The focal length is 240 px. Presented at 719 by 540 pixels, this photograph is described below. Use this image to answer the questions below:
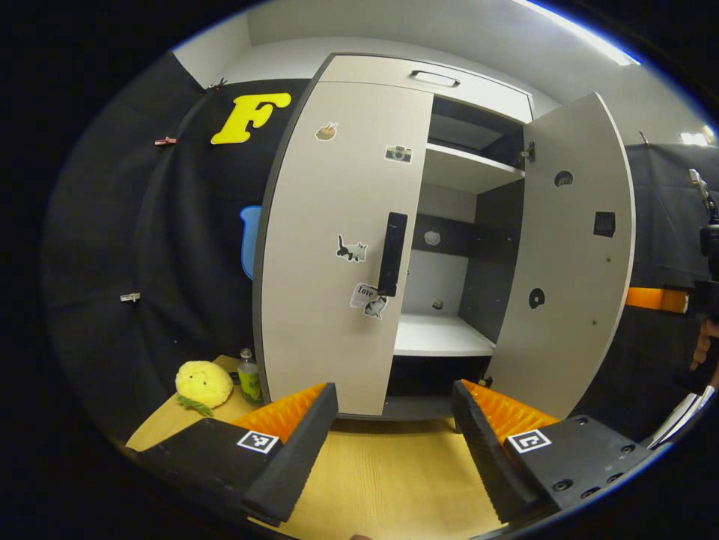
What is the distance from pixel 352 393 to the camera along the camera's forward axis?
0.445m

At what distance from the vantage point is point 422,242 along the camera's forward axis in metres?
0.691

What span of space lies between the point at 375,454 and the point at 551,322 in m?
0.520

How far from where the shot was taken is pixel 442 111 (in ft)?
1.418

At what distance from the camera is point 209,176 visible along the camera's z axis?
2.301 feet

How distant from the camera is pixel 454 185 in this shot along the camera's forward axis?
618 millimetres

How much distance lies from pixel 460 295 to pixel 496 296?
0.654 feet

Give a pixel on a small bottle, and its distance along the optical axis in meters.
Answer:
[249,375], 0.539 meters

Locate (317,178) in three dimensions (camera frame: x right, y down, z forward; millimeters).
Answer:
(-75, -175, 377)

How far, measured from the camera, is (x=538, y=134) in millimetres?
312

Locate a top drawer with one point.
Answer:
(434, 76)

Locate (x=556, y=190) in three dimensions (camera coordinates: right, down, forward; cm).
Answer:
(33.6, -16.4, 29.2)

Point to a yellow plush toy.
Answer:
[203,383]

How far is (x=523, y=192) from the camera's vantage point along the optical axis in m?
0.406

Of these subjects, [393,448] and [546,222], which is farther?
[393,448]

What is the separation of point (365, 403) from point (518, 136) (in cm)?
79.5

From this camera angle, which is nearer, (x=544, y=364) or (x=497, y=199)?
(x=544, y=364)

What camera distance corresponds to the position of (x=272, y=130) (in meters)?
0.694

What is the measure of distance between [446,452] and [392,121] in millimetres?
853
